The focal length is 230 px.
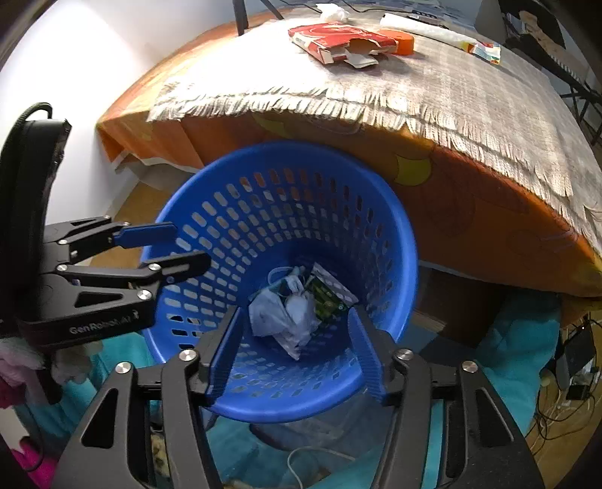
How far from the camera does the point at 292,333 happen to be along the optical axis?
0.339m

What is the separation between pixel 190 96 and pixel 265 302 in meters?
0.314

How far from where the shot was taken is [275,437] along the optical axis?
30.8cm

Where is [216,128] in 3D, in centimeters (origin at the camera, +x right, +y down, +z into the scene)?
(-9.1, -13.7, 22.5)

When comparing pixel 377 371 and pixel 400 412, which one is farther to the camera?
pixel 377 371

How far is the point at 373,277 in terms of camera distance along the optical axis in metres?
0.262

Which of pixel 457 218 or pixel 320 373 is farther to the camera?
pixel 320 373

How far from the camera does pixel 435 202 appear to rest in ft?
0.554

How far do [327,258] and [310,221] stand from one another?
94 mm

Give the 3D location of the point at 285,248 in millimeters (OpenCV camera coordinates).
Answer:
(-19, -2, 397)

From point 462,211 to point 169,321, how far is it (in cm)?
29.1

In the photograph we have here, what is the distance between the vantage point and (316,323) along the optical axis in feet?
1.161

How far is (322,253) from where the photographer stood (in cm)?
39.2

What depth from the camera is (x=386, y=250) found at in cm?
19.2

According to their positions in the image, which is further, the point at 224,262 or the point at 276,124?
the point at 224,262

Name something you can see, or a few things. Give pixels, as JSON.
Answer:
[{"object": "red carton", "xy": [338, 39]}]

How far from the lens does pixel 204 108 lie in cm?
20.2

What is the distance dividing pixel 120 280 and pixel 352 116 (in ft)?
0.594
